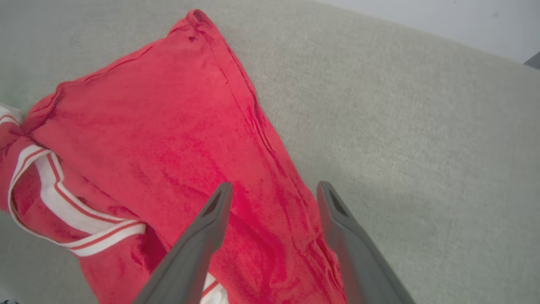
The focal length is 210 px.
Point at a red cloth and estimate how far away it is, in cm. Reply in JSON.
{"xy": [168, 127], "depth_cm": 21.7}
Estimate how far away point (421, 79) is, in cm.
22.3
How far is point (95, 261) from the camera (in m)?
0.17
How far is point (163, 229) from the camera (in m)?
0.18
